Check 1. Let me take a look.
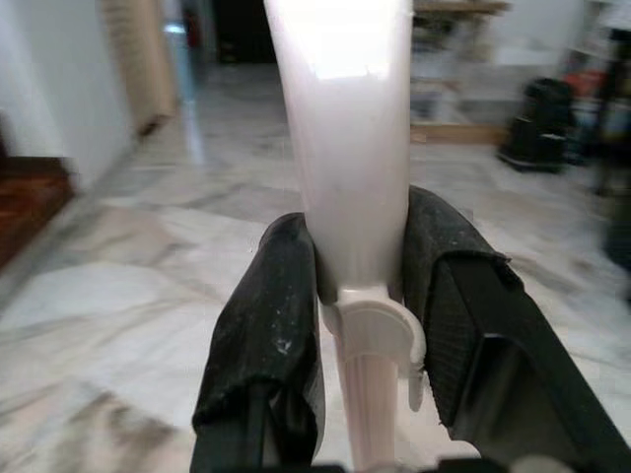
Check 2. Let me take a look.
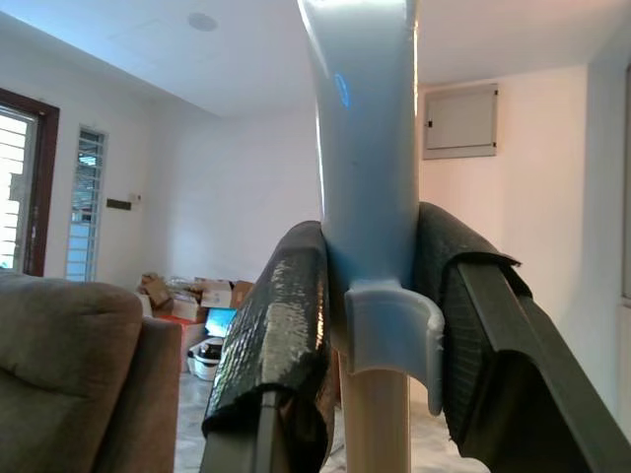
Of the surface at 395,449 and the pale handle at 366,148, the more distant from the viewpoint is the surface at 395,449.
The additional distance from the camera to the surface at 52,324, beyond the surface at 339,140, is 0.76 m.
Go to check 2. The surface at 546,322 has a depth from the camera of 0.06 m.
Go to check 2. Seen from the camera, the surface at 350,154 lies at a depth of 0.08 m.
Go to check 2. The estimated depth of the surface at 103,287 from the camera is 0.90 m.
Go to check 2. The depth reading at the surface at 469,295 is 0.06 m.
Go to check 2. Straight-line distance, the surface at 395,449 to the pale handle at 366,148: 0.08 m.
